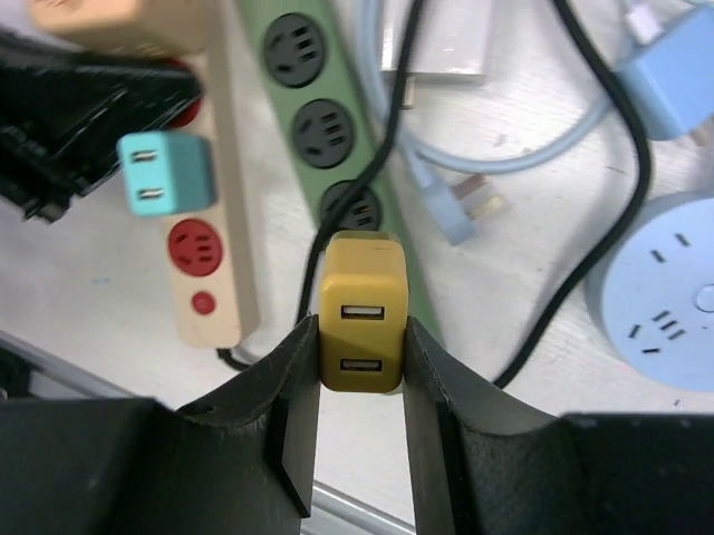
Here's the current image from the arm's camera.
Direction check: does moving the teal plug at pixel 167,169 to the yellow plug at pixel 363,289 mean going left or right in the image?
right
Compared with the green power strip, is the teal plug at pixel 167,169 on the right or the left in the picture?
left
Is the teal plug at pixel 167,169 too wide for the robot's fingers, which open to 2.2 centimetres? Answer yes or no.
Yes
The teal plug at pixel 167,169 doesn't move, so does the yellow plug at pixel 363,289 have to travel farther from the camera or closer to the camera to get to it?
farther
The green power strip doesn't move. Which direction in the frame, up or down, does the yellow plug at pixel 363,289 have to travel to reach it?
up
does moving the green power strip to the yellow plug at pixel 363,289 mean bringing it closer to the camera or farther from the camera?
closer
